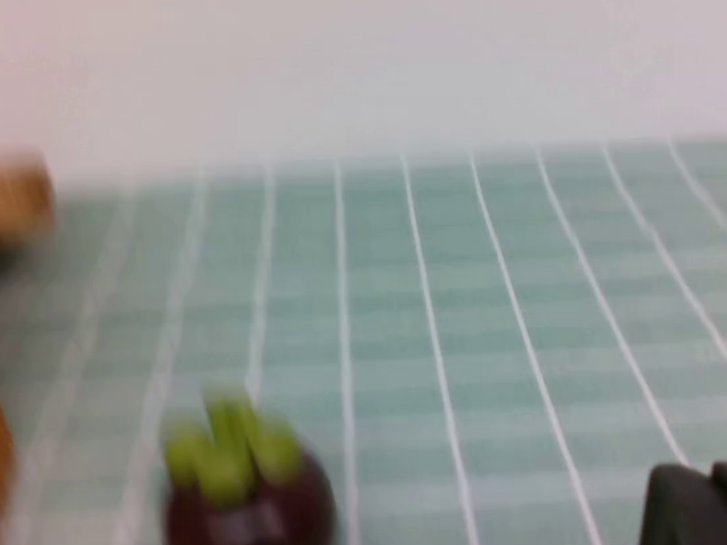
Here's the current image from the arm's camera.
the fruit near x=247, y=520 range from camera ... 28.3 cm.
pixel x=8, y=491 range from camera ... 35.0 cm.
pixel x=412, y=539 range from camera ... 32.4 cm.
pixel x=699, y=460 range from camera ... 35.2 cm.
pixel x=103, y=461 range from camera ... 36.2 cm.
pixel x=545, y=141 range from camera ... 59.2 cm.
